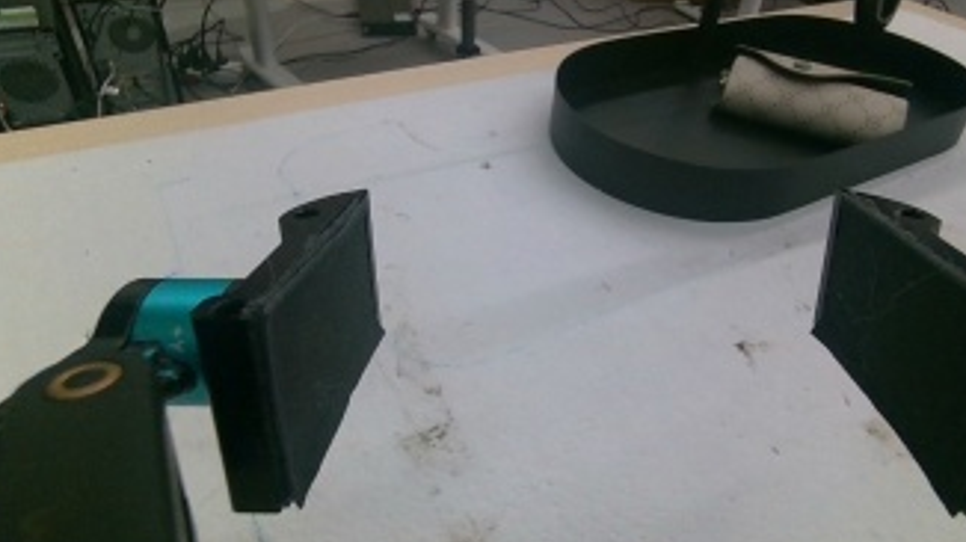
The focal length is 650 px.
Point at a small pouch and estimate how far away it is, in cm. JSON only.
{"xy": [840, 105], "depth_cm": 36.6}
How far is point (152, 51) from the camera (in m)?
1.375
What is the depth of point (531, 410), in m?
0.212
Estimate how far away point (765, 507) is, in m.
0.190
